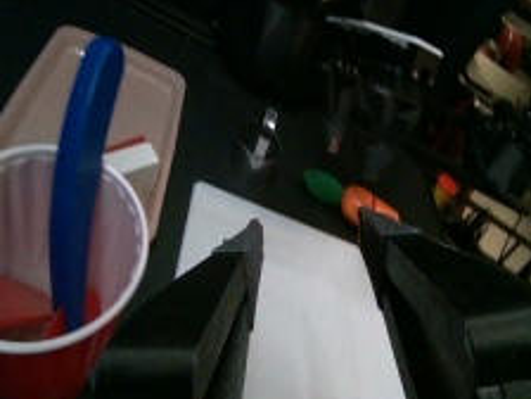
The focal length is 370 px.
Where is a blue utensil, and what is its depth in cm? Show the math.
Location: (86, 141)
Opposite edges: (52, 177), (99, 185)
Apparent size = sqrt((99 - 52)**2 + (185 - 177)**2) = 48 px
Physical size ~ 2.5 cm
Depth = focal length * physical size / apparent size = 370 * 2.5 / 48 = 19.3 cm
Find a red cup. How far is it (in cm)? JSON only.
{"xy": [117, 255], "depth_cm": 23.3}
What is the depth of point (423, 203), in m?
0.599
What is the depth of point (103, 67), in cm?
20.6
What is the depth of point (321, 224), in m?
0.455
